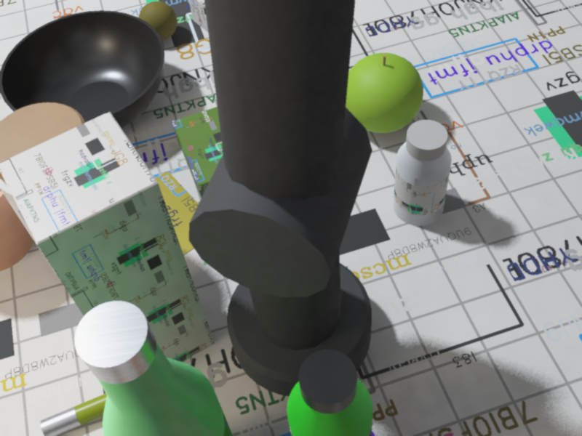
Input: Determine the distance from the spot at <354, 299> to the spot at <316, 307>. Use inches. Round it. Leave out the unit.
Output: 3
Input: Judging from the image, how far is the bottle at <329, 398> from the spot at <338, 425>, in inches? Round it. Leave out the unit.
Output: 1
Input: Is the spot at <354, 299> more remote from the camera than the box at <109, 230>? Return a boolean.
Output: True
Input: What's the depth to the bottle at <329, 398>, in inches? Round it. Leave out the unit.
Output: 14
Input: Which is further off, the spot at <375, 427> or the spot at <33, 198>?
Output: spot at <375, 427>
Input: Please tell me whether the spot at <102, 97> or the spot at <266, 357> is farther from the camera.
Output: spot at <102, 97>
